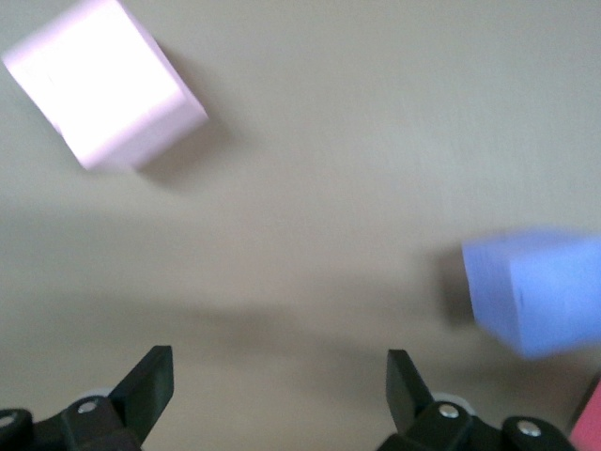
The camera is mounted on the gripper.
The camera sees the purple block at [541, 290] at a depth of 21 cm.
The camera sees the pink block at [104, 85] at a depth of 17 cm.
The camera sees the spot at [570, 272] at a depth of 21 cm.
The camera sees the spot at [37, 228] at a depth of 24 cm.
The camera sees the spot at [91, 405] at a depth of 10 cm.
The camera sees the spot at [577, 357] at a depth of 27 cm.
